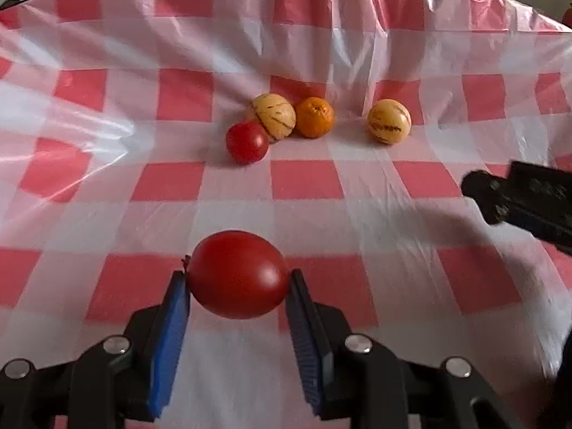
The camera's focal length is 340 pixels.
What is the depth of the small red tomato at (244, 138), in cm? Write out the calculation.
Actual size: about 3.8 cm
Edge pixels: (236, 122), (257, 161)
Size in pixels = sqrt((257 - 236)^2 + (161 - 122)^2) = 44 px
Distance from the camera = focal length * actual size / size in pixels = 340 * 3.8 / 44 = 29.4 cm
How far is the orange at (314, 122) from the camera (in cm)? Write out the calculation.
Actual size: about 4.1 cm
Edge pixels: (314, 96), (314, 138)
Size in pixels = 138 - 96 = 42 px
Distance from the camera = focal length * actual size / size in pixels = 340 * 4.1 / 42 = 33.2 cm
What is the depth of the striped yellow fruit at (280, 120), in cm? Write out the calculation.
Actual size: about 4.5 cm
Edge pixels: (261, 95), (291, 134)
Size in pixels = sqrt((291 - 261)^2 + (134 - 95)^2) = 49 px
Distance from the camera = focal length * actual size / size in pixels = 340 * 4.5 / 49 = 31.2 cm
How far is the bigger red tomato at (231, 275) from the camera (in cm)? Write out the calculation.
Actual size: about 3.6 cm
Edge pixels: (187, 275), (289, 275)
Size in pixels = 289 - 187 = 102 px
Distance from the camera = focal length * actual size / size in pixels = 340 * 3.6 / 102 = 12.0 cm
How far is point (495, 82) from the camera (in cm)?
28.9
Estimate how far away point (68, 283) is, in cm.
20.2
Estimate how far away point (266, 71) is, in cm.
31.8
